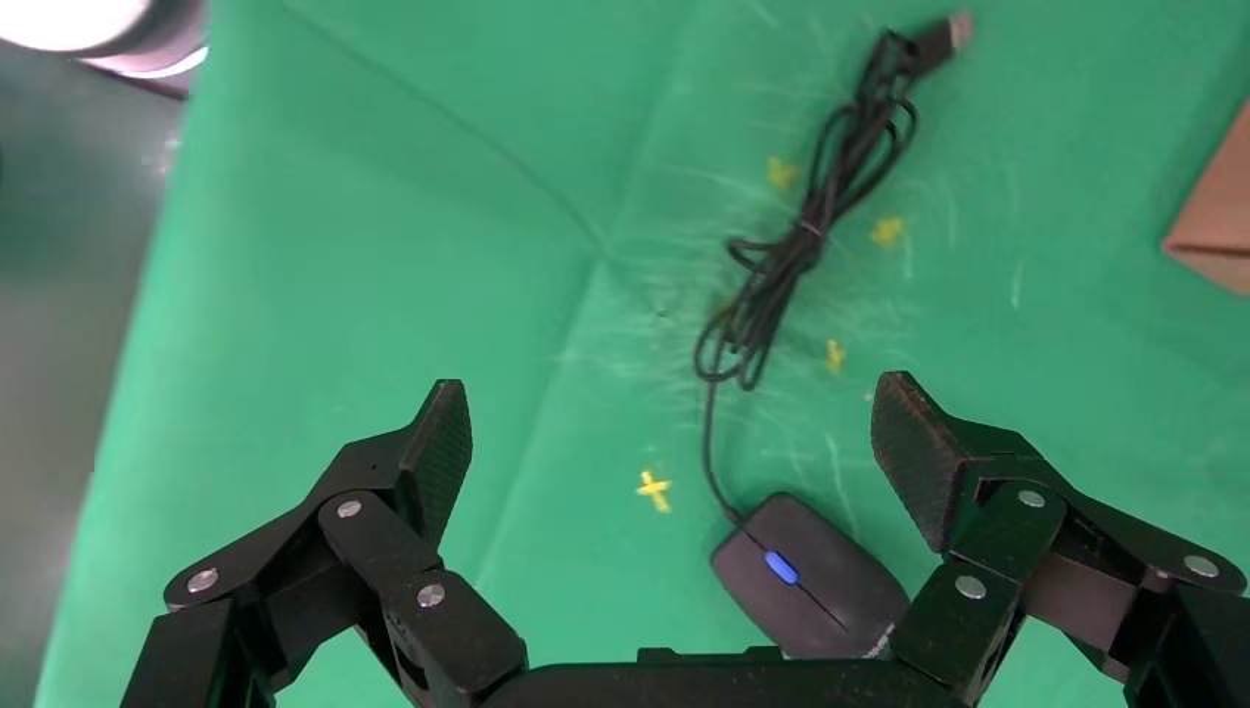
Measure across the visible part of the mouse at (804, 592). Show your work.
Physical size ≈ 6.0 cm
Edges: (763, 633), (854, 543)
Size in pixels = √((854 − 763)² + (633 − 543)²) = 128 px
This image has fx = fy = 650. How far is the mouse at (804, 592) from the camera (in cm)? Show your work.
Depth = focal length × physical size ÷ size in pixels = 650 × 6.0 ÷ 128 = 30.5 cm
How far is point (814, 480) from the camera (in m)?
0.297
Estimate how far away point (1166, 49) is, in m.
0.268
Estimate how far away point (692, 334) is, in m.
0.269
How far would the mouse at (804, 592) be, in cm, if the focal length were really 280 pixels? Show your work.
Depth = focal length × physical size ÷ size in pixels = 280 × 6.0 ÷ 128 = 13.1 cm
